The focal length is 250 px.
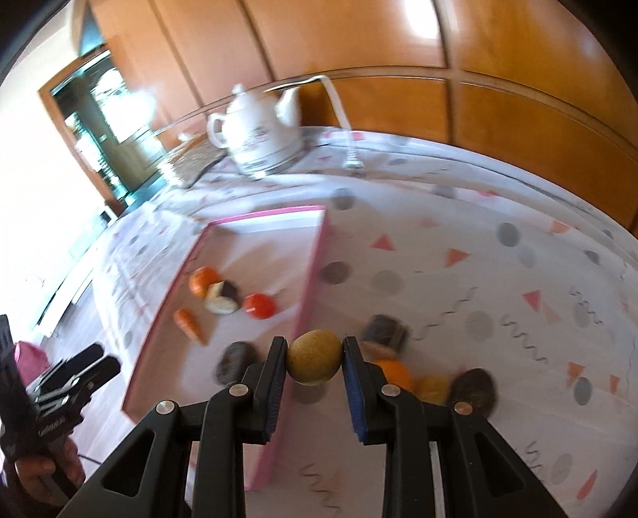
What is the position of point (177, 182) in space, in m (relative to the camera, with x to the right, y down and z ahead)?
(-0.382, -0.269, 0.575)

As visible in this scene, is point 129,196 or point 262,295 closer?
point 262,295

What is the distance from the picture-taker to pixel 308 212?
29.7 cm

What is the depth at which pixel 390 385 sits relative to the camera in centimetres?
7.8

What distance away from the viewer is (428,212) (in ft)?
0.891

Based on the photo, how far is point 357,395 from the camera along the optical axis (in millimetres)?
78

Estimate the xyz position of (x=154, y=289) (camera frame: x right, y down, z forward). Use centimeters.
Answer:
(-26.3, 1.9, 34.2)

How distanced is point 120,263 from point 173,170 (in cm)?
27.8

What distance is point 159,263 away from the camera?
1.271ft

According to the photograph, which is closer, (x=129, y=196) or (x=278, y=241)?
(x=278, y=241)

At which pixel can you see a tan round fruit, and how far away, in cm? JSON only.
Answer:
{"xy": [314, 362], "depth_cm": 10.4}

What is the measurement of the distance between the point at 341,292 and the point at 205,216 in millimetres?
321

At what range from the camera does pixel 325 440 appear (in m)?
0.165

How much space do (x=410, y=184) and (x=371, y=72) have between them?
0.233 meters

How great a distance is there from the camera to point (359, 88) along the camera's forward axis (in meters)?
0.339

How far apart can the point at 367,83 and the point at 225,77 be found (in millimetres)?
422

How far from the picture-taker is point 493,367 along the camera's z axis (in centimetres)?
16.2

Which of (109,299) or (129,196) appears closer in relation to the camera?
(109,299)
